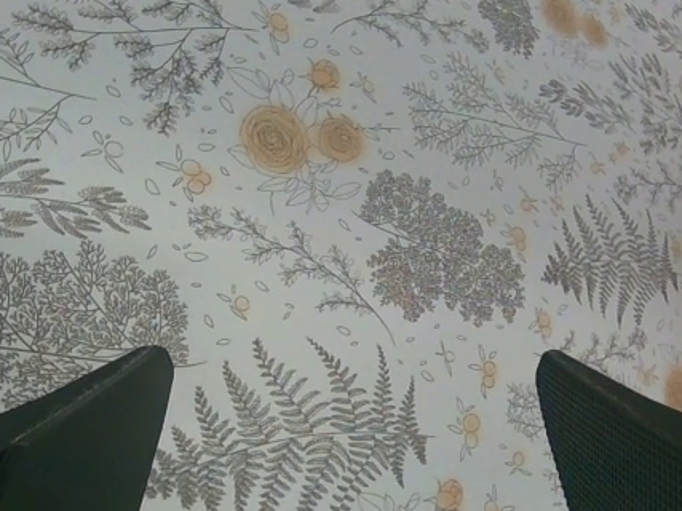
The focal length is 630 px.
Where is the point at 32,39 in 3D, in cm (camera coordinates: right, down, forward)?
(-14.0, -9.8, 29.1)

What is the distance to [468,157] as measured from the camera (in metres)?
0.412

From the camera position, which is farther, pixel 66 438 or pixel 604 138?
pixel 604 138

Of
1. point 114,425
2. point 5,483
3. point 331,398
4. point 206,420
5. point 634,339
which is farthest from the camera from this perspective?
point 634,339

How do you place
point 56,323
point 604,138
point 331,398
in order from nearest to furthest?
point 56,323, point 331,398, point 604,138

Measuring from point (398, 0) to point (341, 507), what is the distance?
311 mm

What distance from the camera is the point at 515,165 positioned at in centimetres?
43.2

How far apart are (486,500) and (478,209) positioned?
179mm

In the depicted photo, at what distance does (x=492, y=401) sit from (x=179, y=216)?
0.213 metres

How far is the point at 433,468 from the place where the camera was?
34.4cm

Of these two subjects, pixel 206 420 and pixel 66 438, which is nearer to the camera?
pixel 66 438

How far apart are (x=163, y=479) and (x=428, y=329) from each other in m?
0.168

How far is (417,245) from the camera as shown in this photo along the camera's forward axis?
1.229 ft

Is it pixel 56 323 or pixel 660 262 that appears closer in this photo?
pixel 56 323

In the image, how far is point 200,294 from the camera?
0.991ft

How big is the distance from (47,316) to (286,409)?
0.389 feet

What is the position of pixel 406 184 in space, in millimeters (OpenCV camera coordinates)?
(40, -43, 381)

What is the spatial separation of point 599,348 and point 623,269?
0.071 m

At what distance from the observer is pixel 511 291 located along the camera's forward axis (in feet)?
1.325

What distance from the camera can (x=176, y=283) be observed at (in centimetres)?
29.7

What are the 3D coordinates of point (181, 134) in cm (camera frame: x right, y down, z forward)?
(-7.9, -6.0, 31.6)

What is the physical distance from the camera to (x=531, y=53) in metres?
0.467

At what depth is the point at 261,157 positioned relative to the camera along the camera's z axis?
0.335m
